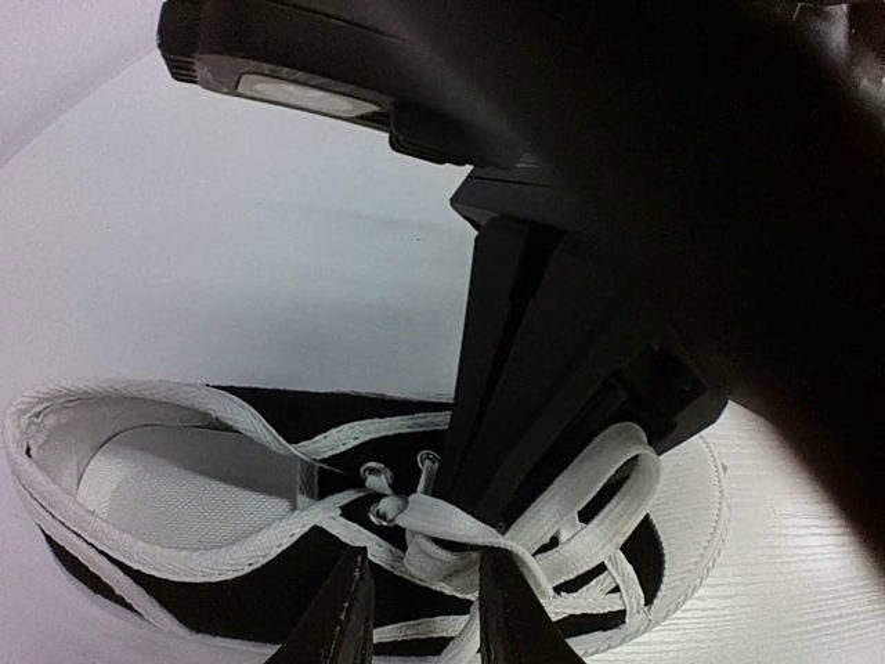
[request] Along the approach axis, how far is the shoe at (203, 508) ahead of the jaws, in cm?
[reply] ~3.1 centimetres
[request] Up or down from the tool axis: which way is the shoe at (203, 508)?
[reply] down
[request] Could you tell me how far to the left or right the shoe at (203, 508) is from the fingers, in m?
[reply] 0.071 metres left
